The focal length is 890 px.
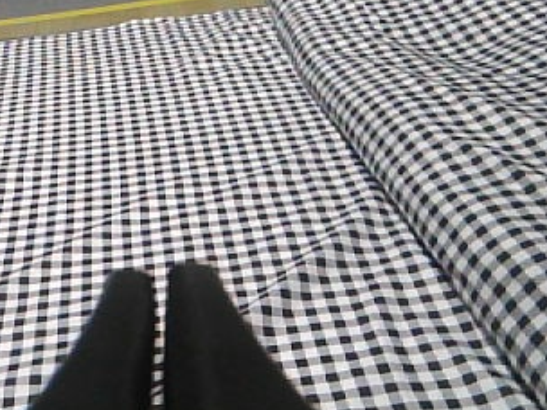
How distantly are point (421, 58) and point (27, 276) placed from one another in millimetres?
547

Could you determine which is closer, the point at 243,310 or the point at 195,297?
the point at 195,297

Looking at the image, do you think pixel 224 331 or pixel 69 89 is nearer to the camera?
pixel 224 331

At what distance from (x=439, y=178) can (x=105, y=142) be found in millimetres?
429

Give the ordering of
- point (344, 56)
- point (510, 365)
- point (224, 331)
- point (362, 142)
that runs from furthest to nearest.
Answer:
point (344, 56)
point (362, 142)
point (510, 365)
point (224, 331)

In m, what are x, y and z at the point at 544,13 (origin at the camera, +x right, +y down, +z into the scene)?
(0.334, -0.240, 1.145)

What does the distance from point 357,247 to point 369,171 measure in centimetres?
13.5

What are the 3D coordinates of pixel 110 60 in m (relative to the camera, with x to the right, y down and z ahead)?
(-0.242, -0.216, 1.307)

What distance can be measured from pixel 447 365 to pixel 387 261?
0.137 metres

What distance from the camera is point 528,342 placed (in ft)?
2.333

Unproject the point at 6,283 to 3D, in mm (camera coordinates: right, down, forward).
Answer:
(-262, 78, 868)

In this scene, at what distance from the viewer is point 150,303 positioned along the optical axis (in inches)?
4.12

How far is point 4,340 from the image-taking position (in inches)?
31.39

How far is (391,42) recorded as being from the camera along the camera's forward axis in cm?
115.9

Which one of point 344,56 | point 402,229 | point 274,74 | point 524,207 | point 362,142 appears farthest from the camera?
point 274,74

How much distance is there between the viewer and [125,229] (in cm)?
93.4

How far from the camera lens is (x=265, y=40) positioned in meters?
1.327

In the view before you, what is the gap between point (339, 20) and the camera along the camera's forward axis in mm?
1227

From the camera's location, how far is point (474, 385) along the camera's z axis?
73.4 centimetres

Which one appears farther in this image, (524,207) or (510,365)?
(524,207)

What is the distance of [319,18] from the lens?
1242 millimetres

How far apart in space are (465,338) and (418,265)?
102mm

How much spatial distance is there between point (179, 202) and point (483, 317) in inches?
13.76
